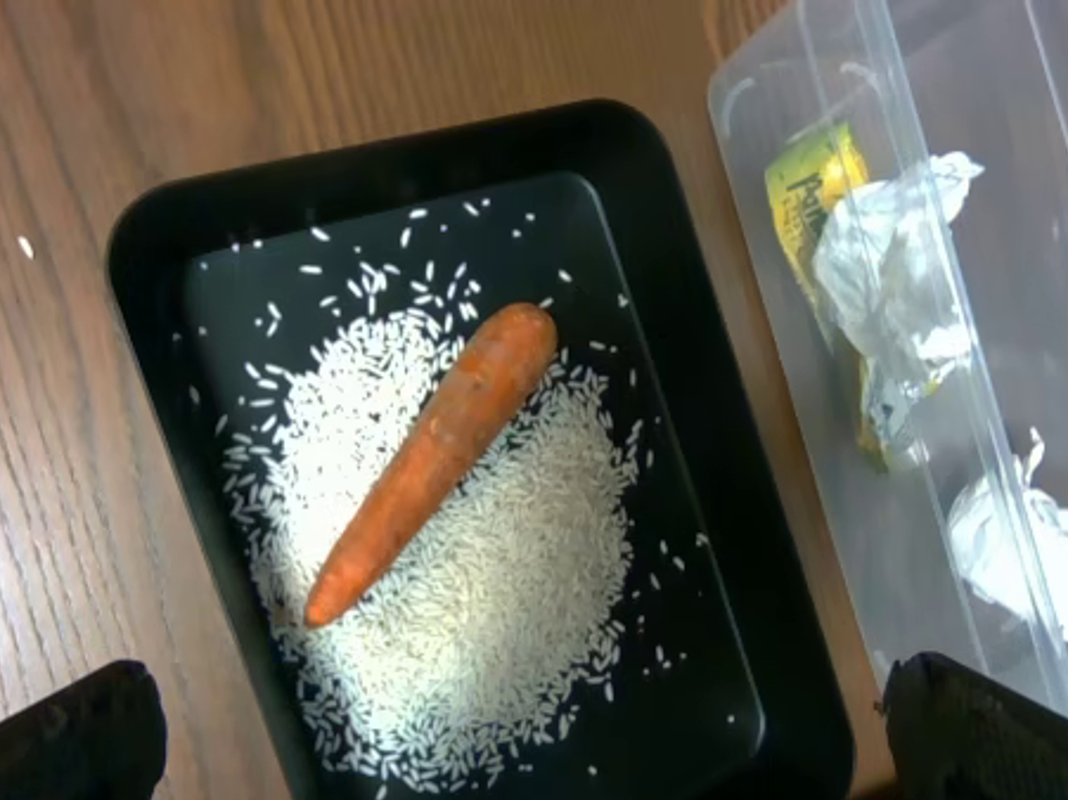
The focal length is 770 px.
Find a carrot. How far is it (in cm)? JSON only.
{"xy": [496, 375], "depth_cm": 25.7}
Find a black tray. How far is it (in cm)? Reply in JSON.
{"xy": [716, 744], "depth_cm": 30.7}
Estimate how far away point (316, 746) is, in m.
0.255
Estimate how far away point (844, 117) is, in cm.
26.1
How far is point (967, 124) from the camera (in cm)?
34.6
